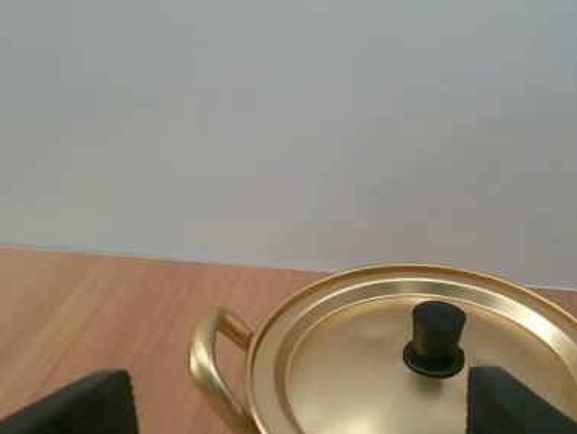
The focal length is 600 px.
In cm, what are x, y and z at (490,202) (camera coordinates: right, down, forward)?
(14.3, -1.0, 40.8)

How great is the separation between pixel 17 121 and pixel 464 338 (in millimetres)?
336

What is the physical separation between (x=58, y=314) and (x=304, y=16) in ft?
0.823

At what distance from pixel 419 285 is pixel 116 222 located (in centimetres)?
25.3

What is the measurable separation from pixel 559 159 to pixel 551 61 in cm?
6.7

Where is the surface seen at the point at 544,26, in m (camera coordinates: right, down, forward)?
(0.156, -0.117, 0.351)

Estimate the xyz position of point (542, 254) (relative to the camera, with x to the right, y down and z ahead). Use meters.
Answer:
(0.188, 0.028, 0.420)

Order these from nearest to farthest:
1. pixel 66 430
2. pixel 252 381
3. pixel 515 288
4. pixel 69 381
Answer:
1. pixel 66 430
2. pixel 252 381
3. pixel 515 288
4. pixel 69 381

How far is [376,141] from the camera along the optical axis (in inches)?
15.79

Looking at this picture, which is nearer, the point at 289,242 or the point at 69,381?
the point at 69,381

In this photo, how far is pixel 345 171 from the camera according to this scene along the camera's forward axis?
0.415 m

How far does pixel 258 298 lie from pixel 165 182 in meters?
0.107

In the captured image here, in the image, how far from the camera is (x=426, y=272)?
0.307 metres

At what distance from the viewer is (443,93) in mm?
380

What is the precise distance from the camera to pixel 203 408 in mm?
330

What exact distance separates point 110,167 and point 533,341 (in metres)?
0.311

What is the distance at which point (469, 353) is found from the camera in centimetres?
26.1

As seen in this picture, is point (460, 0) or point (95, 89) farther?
point (95, 89)

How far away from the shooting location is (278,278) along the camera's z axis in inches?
17.54

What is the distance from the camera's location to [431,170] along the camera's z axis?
404 millimetres

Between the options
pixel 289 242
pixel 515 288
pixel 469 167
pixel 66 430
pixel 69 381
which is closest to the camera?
pixel 66 430

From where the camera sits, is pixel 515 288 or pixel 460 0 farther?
pixel 460 0

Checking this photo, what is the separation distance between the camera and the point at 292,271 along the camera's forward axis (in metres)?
0.454
